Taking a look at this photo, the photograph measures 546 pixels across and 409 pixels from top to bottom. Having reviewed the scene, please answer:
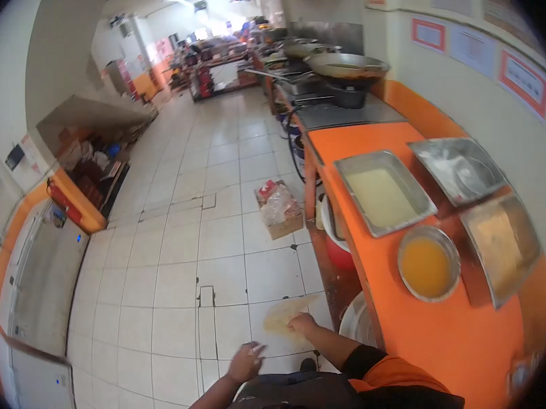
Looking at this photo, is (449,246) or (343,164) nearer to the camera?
(449,246)

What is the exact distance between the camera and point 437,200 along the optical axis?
0.582 metres

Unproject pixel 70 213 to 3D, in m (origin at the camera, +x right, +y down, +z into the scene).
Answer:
(-2.120, 0.106, 1.431)

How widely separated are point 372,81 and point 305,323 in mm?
1459

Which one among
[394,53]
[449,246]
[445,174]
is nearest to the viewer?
[449,246]

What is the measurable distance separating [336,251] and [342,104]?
3.038ft

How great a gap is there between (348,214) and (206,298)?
45.81 inches

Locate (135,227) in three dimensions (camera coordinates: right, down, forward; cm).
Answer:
(-145.3, 25.1, 188.3)

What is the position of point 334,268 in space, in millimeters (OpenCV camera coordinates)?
(398, 414, 1273)

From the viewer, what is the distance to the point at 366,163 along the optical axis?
2.314 ft

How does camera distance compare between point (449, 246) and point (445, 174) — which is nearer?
point (449, 246)

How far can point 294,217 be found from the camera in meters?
1.519

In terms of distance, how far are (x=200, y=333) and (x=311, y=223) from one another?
1.147m

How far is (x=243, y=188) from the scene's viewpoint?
2.005m

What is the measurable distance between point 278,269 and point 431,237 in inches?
44.38

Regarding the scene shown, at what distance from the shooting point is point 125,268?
154.8 centimetres

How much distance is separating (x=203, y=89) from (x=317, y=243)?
3.639m

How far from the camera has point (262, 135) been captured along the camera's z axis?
2.573m

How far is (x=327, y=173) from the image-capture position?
0.821m

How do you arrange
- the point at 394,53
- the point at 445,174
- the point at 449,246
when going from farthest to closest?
1. the point at 394,53
2. the point at 445,174
3. the point at 449,246

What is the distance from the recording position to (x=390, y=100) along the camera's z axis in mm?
1124

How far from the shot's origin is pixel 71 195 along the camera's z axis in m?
1.486
